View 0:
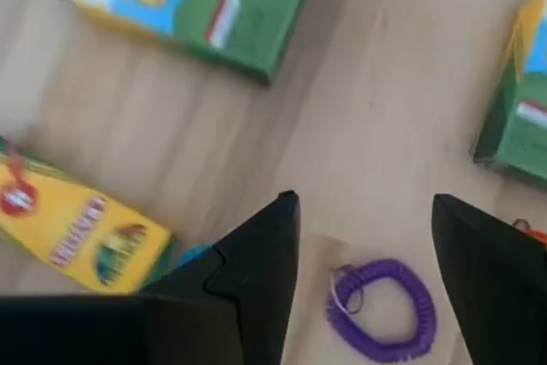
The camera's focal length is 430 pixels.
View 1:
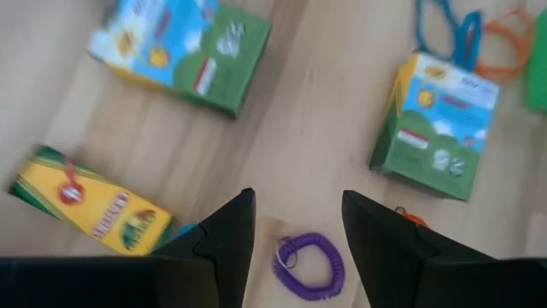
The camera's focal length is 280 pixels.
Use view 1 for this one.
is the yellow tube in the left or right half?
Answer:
Left.
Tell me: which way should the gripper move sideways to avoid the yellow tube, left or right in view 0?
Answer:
Right.
